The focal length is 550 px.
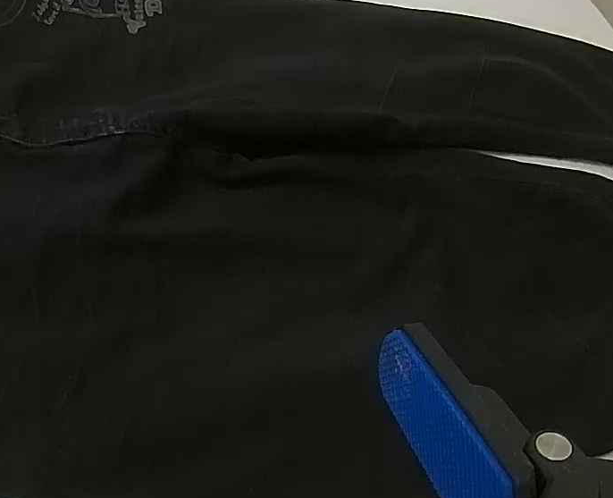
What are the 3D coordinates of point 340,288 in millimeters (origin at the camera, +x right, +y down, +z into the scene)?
(20, 22, 315)

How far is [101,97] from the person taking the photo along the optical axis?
352mm

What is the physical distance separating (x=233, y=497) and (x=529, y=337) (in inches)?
7.89

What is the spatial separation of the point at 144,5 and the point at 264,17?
0.348 feet

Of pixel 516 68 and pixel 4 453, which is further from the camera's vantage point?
pixel 516 68

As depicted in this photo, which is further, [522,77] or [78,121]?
[522,77]

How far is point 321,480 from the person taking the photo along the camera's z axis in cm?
25.2

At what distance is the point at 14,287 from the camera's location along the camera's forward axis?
25.8 cm

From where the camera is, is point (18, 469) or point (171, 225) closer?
point (18, 469)

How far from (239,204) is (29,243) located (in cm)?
12.4

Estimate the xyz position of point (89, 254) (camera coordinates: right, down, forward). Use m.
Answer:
(-0.115, 0.004, 0.280)

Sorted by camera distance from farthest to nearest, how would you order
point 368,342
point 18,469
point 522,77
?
point 522,77 > point 368,342 > point 18,469

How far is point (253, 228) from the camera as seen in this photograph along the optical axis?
32.0 cm

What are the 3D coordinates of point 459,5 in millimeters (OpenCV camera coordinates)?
(190, -267, 583)

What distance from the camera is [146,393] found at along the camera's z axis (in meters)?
0.252

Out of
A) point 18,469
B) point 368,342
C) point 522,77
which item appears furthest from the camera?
point 522,77

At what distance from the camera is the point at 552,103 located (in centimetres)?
46.7

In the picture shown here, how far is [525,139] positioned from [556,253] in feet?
0.348

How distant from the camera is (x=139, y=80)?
0.374m

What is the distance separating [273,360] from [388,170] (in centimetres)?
15.8

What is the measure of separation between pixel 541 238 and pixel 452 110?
0.401ft

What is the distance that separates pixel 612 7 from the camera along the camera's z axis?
1.422m

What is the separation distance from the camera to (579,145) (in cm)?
44.5
